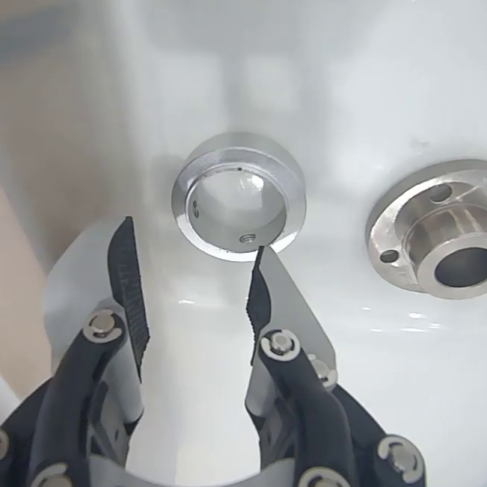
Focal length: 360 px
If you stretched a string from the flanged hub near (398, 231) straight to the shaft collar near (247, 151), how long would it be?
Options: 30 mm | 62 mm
62 mm
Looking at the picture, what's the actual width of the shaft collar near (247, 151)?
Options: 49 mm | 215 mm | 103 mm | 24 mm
49 mm
